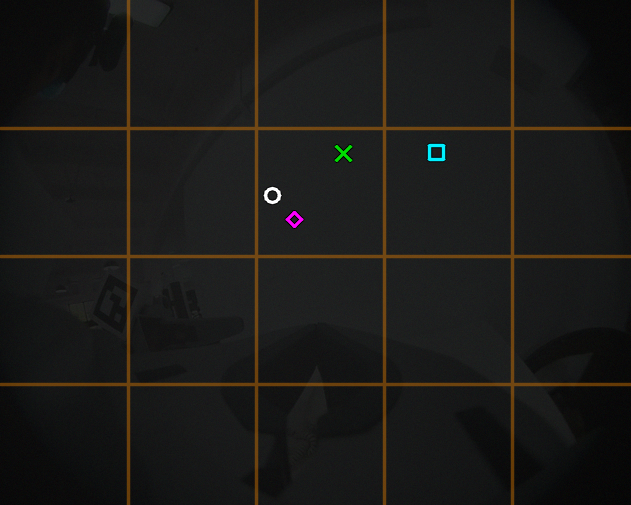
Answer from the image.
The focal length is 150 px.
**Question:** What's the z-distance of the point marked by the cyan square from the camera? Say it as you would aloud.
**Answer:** thirty-four centimetres

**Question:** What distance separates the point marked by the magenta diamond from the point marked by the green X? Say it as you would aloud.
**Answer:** thirty-one centimetres

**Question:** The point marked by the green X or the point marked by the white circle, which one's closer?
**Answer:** the point marked by the green X

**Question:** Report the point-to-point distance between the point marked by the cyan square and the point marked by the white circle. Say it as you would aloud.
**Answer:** sixty-four centimetres

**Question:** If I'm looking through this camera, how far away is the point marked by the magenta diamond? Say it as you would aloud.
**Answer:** fifty-eight centimetres

